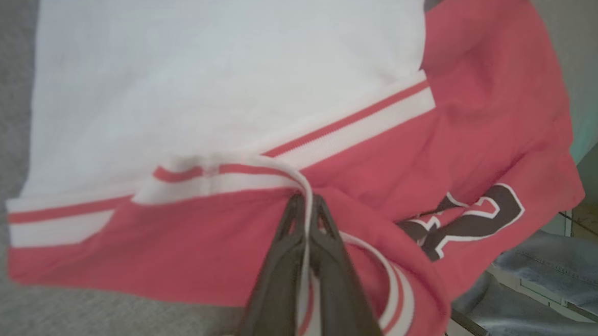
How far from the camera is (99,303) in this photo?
0.093m

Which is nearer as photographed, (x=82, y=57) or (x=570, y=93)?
(x=82, y=57)

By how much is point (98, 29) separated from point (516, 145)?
236 mm

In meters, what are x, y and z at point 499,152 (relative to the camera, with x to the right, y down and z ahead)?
(0.135, -0.011, 0.161)

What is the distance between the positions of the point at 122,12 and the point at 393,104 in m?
0.119

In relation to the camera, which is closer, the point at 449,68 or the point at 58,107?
the point at 58,107

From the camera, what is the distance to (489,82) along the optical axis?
0.147 metres

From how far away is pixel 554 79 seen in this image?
17.6cm

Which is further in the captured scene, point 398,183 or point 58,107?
point 398,183

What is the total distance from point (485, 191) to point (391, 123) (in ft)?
0.288

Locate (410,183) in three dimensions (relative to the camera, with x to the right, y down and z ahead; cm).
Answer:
(6.3, 0.9, 13.9)

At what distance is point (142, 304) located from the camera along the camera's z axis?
0.099m

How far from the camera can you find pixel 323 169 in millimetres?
122

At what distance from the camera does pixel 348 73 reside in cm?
12.5

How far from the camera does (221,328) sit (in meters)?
0.115

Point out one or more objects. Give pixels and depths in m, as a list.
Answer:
- garment (459, 153): 0.150 m

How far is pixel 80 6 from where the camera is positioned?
0.077 m

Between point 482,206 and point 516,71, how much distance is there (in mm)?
90
